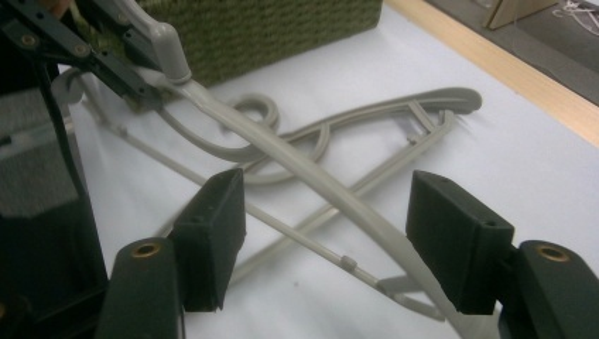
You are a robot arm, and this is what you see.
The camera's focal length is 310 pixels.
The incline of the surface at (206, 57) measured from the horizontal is 87 degrees.
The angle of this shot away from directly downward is 34 degrees.
